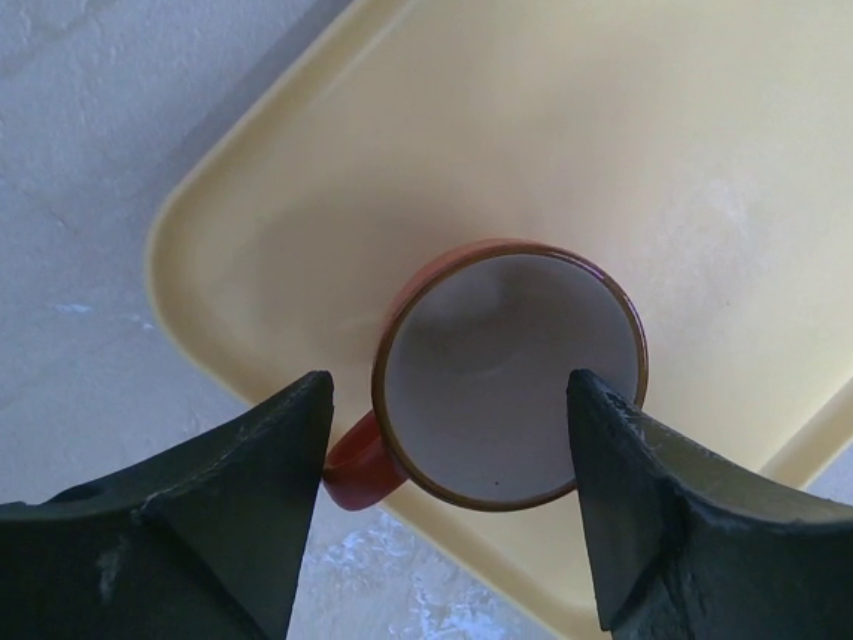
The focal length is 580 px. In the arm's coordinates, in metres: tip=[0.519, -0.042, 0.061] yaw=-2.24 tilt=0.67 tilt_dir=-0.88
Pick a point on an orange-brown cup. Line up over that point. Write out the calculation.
Orange-brown cup: at (489, 330)
Spot straight below the gripper: (449, 384)
Offset right in the picture ≈ 0.010 m
Offset up in the picture ≈ 0.014 m
Picture right, in the arm's axes = (cos(yaw), sin(yaw)) = (cos(-2.24), sin(-2.24)) = (-0.620, -0.784)
Picture up, in the arm's axes = (-sin(yaw), cos(yaw)) = (0.784, -0.620)
Move = offset right · picture right + offset up · picture up = 0.010 · (-0.620, -0.784) + 0.014 · (0.784, -0.620) = (0.005, -0.017) m
Target = tip + move = (0.519, -0.042) + (0.005, -0.017) = (0.524, -0.059) m
Length of the move = √(0.005² + (-0.017)²) = 0.018 m
Lined up before the move (within 0.02 m)? 0.018 < 0.02, so yes
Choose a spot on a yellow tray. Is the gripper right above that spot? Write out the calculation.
Yellow tray: at (707, 109)
Spot straight below the gripper: (449, 384)
Offset right in the picture ≈ 0.088 m
Offset up in the picture ≈ 0.074 m
Picture right, in the arm's axes = (cos(yaw), sin(yaw)) = (cos(-2.24), sin(-2.24)) = (-0.620, -0.784)
Picture up, in the arm's axes = (-sin(yaw), cos(yaw)) = (0.784, -0.620)
Move = offset right · picture right + offset up · picture up = 0.088 · (-0.620, -0.784) + 0.074 · (0.784, -0.620) = (0.003, -0.115) m
Target = tip + move = (0.519, -0.042) + (0.003, -0.115) = (0.522, -0.157) m
Length of the move = √(0.003² + (-0.115)²) = 0.115 m
Lined up (within 0.02 m)? 0.115 ≥ 0.02, so no
